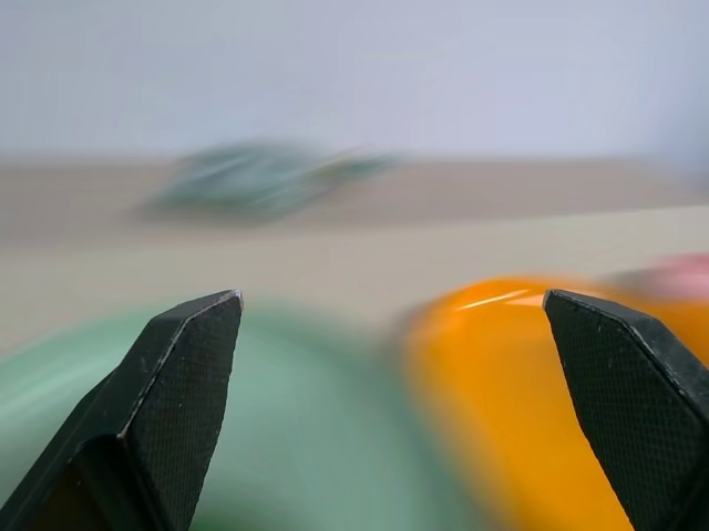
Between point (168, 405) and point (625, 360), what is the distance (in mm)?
73

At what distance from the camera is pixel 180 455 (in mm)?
68

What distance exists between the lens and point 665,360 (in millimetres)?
65

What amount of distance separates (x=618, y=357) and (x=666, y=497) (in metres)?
0.02

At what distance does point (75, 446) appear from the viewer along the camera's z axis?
55 millimetres

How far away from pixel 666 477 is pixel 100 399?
3.21 inches

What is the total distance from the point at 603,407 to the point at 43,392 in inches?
7.91

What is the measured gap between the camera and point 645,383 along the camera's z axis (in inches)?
2.62

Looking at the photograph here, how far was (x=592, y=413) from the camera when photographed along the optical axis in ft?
0.27

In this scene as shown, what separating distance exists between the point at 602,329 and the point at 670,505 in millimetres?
28

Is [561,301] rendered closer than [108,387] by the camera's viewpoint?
No

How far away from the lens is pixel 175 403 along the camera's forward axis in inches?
2.65

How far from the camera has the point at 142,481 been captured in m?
0.06

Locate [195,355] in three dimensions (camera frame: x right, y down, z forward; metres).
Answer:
(-0.028, 0.015, 0.075)

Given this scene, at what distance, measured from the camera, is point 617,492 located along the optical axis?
0.245 ft

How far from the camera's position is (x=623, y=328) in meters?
0.07

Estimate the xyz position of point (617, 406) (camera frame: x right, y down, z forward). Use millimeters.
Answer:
(45, 24, 74)

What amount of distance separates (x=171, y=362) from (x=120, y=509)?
0.066ft

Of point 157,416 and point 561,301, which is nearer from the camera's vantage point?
point 157,416

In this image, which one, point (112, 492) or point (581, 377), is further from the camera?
point (581, 377)

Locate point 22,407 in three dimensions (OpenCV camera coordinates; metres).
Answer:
(-0.132, 0.055, 0.171)
